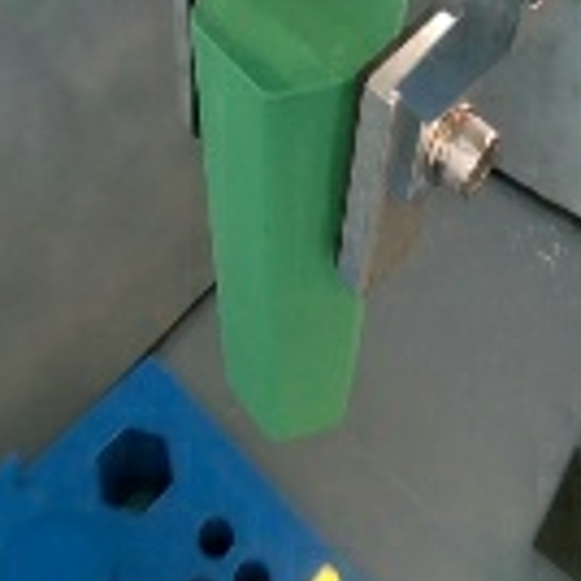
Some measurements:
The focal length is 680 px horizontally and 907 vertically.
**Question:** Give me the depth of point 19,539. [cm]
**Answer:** ~22.8 centimetres

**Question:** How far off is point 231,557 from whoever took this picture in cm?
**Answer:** ~33.8 centimetres

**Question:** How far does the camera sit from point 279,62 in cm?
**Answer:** ~11.6 centimetres

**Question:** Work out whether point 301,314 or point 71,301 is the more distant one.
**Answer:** Point 71,301

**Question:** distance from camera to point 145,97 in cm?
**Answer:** ~47.6 centimetres

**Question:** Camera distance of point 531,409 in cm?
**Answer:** ~46.1 centimetres

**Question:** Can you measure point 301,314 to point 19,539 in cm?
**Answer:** ~13.3 centimetres

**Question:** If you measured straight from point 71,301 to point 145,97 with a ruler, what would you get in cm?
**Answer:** ~12.3 centimetres

